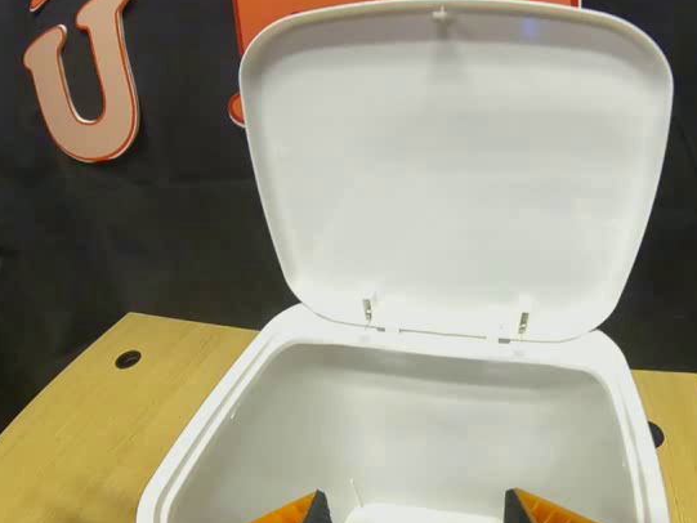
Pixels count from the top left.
Measured from the camera, is point column 334, row 224 farther than point column 379, row 396? Answer yes or no.
No
is point column 106, row 193 more distant from the lens than point column 525, row 68
Answer yes or no.
Yes
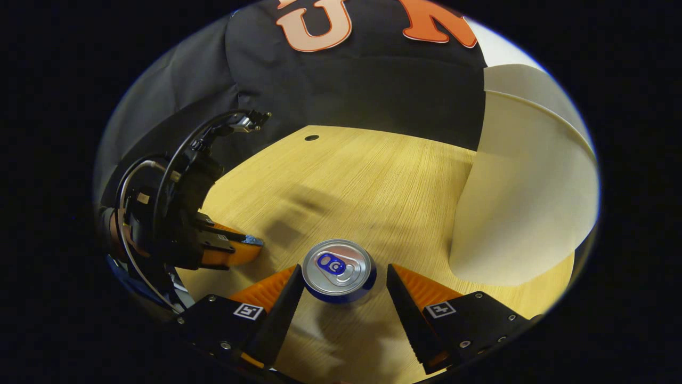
Measured from the camera, is point column 456, row 281 farther than point column 261, row 256? Answer yes or no.
No
is point column 324, row 202 more distant from the lens than point column 217, row 96
Answer yes or no.
No
